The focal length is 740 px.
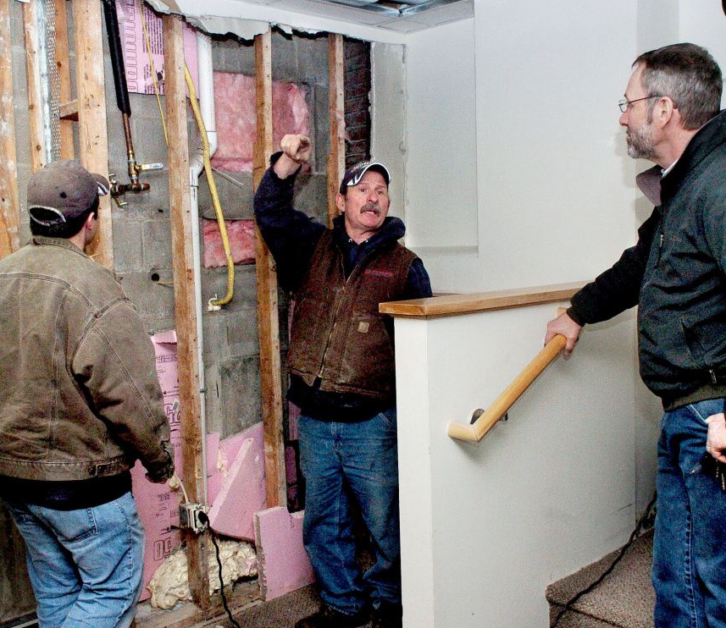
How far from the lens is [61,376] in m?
1.81

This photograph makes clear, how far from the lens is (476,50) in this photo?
3.03 metres

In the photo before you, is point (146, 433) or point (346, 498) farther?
point (346, 498)

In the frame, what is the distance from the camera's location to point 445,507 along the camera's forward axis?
2053 millimetres

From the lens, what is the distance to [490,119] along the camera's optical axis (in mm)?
3019

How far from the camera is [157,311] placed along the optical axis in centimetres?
270

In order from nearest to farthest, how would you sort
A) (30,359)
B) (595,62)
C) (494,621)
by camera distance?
1. (30,359)
2. (494,621)
3. (595,62)

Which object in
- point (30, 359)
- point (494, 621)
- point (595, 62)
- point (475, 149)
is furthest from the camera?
point (475, 149)

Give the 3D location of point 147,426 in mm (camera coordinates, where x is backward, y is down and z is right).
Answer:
(-1911, 289, -555)

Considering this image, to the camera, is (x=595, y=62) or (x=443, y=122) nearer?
(x=595, y=62)

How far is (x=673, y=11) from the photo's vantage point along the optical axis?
8.97 feet

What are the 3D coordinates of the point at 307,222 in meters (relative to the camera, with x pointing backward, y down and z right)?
(-2.76, -0.34, -0.20)

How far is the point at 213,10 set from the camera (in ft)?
8.95

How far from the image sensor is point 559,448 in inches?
95.3

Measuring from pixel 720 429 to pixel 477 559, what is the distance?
34.5 inches

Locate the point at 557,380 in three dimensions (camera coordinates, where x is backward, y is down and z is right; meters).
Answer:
(-2.41, 0.22, 0.63)

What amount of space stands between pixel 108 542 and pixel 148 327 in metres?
0.94

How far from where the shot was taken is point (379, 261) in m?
2.59

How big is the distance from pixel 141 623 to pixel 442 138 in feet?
7.70

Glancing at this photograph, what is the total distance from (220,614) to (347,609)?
0.50 metres

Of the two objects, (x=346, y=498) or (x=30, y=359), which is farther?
(x=346, y=498)

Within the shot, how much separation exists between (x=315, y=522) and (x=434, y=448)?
34.4 inches

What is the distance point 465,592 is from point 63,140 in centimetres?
190
